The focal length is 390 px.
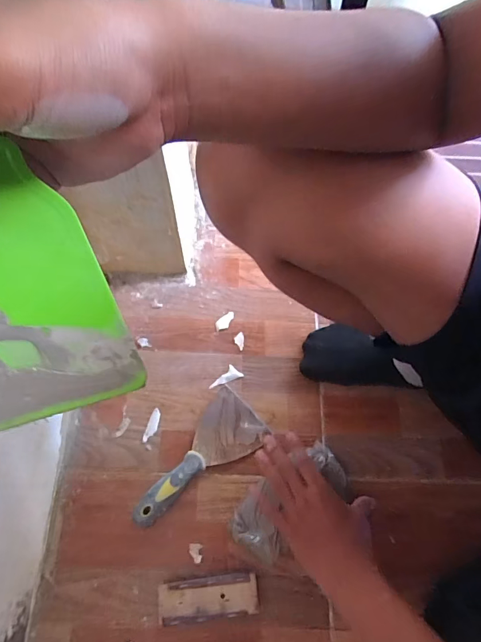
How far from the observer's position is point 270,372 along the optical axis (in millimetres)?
588

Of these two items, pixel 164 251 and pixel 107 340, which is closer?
pixel 107 340

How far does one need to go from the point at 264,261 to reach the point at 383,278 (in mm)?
101

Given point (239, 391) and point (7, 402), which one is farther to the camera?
point (239, 391)

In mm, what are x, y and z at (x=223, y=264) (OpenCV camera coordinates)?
(-28, -95, 655)

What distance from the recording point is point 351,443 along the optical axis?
0.56m

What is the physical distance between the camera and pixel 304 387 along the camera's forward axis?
0.58 m

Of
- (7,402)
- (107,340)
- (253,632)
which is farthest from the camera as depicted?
(253,632)

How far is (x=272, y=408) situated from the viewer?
0.57m

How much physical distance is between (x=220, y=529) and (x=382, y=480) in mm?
233

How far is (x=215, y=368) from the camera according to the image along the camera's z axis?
587 mm

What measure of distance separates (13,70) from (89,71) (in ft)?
0.08

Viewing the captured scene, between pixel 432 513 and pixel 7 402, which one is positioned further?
pixel 432 513

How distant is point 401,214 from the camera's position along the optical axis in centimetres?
30.7

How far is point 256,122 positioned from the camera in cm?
20.4

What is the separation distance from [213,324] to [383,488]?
13.30 inches

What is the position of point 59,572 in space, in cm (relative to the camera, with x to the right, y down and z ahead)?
(-22.2, 30.9, 47.8)

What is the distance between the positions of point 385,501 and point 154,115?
54.4 centimetres

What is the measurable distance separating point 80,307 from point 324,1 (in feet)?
4.11

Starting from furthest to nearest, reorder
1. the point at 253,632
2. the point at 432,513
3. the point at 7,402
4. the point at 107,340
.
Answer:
the point at 432,513 → the point at 253,632 → the point at 107,340 → the point at 7,402

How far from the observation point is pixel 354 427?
0.57 m

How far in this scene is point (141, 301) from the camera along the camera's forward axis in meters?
0.62

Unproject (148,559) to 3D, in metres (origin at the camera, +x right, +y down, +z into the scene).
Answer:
(-0.117, 0.301, 0.489)
